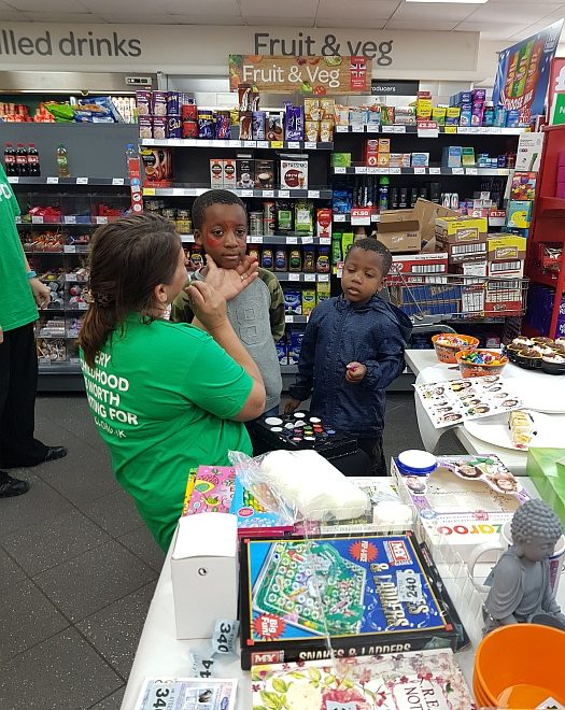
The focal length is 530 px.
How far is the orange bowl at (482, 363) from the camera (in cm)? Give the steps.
Edges: (458, 364), (508, 359)
Physical size ≈ 20.0 cm
Apparent size = √((508 − 458)² + (364 − 359)²) = 50 px
Distance from the camera = focal length × physical size ÷ apparent size = 530 × 20.0 ÷ 50 = 212.0 cm
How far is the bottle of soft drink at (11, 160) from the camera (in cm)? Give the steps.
Edges: (9, 143), (10, 176)
Physical size ≈ 24.7 cm
Apparent size = √((10 − 9)² + (176 − 143)²) = 33 px
Distance from the camera = focal length × physical size ÷ apparent size = 530 × 24.7 ÷ 33 = 396.7 cm
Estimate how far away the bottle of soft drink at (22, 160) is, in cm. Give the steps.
Edges: (21, 145), (23, 176)
Physical size ≈ 23.7 cm
Apparent size = √((23 − 21)² + (176 − 145)²) = 31 px
Distance from the camera = focal length × physical size ÷ apparent size = 530 × 23.7 ÷ 31 = 405.2 cm
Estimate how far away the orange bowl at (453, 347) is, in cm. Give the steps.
Edges: (432, 342), (479, 342)
Physical size ≈ 21.3 cm
Apparent size = 479 − 432 = 47 px
Distance from the camera = focal length × physical size ÷ apparent size = 530 × 21.3 ÷ 47 = 240.2 cm
